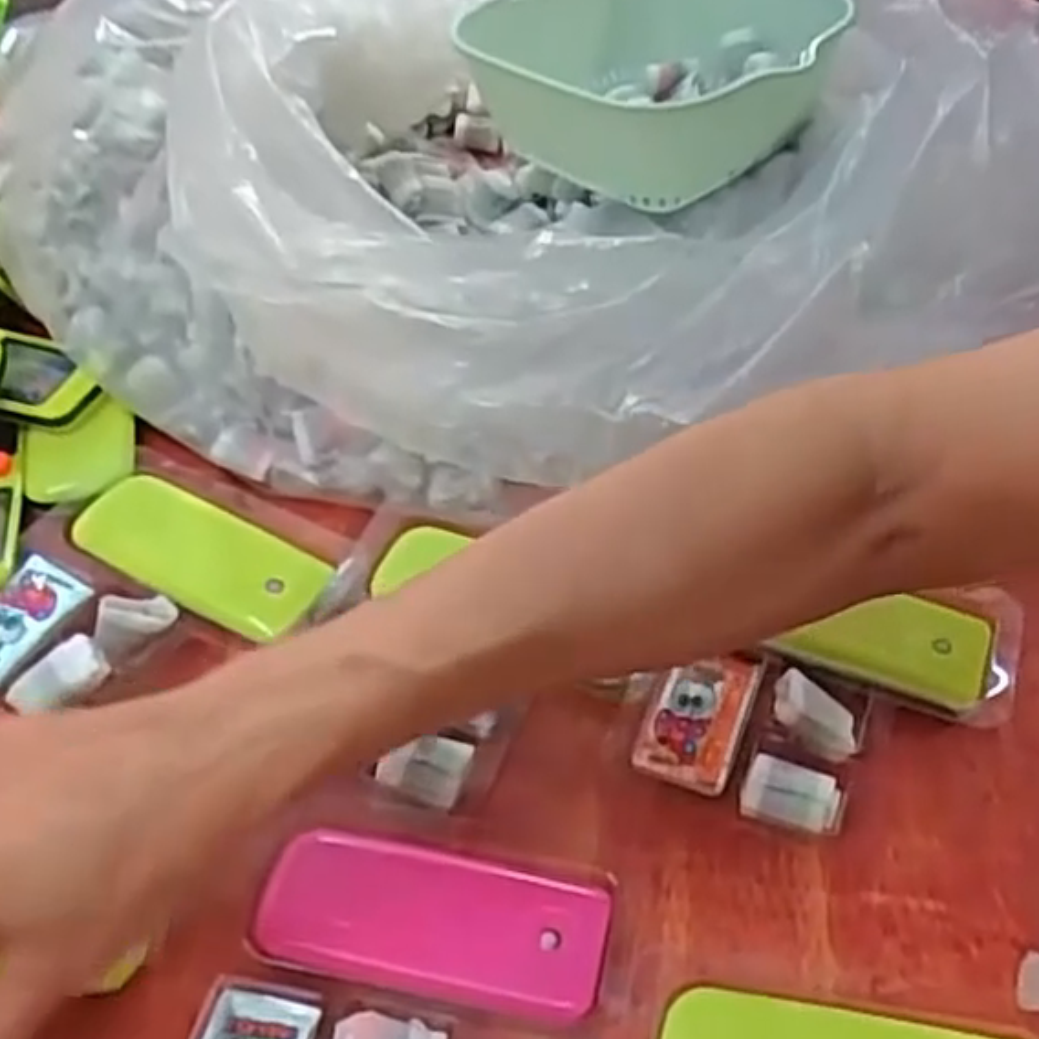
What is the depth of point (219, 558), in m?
0.457
